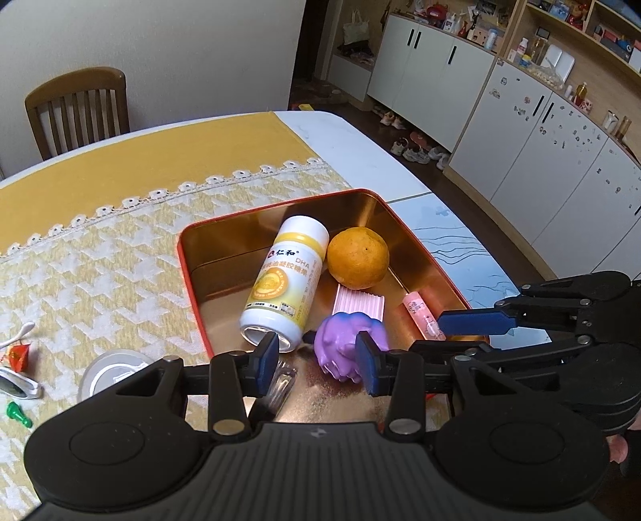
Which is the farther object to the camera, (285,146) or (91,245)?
(285,146)

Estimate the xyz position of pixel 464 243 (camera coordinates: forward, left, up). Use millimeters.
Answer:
(361, -192, 31)

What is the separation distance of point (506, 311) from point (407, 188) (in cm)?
28.8

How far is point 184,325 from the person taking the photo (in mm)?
225

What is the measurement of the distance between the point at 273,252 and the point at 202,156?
229mm

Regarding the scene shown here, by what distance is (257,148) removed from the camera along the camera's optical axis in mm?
395

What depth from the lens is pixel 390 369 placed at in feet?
0.329

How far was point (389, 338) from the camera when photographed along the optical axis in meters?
0.248

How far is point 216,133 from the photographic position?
40.5 centimetres

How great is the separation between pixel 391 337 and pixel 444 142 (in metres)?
2.033

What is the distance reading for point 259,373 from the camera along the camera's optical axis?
102 mm

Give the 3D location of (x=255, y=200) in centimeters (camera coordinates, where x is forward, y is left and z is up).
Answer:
(33.0, 7.0, 7.6)

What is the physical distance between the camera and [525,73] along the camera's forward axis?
1.137 metres

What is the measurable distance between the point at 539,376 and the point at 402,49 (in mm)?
2437

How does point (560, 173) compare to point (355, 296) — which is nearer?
point (355, 296)

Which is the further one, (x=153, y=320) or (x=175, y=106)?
(x=175, y=106)

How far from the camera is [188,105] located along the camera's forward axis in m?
0.960

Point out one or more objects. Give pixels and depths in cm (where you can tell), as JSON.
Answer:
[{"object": "round lid", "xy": [107, 370], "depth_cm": 16.3}, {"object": "yellow lace-trimmed tablecloth", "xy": [120, 249]}]
